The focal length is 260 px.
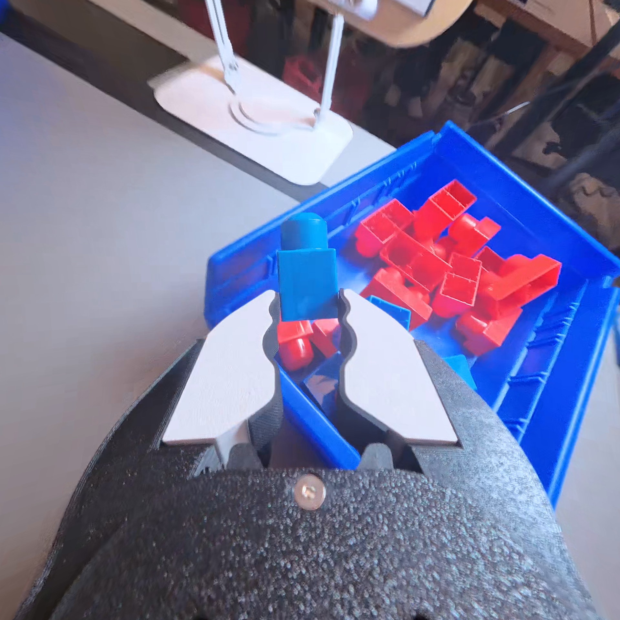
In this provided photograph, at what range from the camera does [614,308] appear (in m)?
0.205

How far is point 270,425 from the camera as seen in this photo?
0.073 m

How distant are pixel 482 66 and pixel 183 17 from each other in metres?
1.637

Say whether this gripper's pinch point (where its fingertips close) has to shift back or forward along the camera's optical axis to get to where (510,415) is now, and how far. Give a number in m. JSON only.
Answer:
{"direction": "forward", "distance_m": 0.045}

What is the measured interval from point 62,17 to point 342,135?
0.389 meters

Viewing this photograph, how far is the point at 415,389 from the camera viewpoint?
75 mm

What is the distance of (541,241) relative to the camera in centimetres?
26.1

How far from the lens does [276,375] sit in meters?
0.079

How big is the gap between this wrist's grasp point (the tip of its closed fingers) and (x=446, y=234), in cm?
25.2

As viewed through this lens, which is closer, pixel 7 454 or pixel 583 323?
pixel 7 454

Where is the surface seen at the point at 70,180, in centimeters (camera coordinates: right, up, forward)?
(-23.0, 12.4, 25.0)

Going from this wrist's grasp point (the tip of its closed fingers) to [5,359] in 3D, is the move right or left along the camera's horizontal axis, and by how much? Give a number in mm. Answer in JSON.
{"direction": "left", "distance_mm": 215}

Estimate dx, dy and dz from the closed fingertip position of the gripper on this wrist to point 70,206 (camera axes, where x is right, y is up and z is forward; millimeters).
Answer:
(-220, 87, 95)

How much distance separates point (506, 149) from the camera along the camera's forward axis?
1.102m

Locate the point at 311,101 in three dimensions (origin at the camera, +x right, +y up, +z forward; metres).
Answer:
(0.003, 0.307, 0.384)

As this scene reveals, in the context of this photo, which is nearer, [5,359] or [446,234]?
[5,359]

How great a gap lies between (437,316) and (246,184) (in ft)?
0.862

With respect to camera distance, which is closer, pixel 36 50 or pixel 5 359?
pixel 5 359

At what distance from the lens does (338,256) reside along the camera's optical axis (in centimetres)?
28.7

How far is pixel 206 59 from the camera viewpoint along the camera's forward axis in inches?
14.73

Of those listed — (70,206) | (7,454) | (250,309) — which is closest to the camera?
(250,309)

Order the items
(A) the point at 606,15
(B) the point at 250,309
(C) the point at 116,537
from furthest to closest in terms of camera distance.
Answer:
(A) the point at 606,15 > (B) the point at 250,309 > (C) the point at 116,537

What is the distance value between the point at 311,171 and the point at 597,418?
43.6 cm

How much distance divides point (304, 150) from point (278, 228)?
9.33 inches

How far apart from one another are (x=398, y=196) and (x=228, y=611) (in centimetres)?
33.0

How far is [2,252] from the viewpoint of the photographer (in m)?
0.211

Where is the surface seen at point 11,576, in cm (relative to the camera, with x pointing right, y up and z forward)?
(-16.8, -15.0, 14.6)
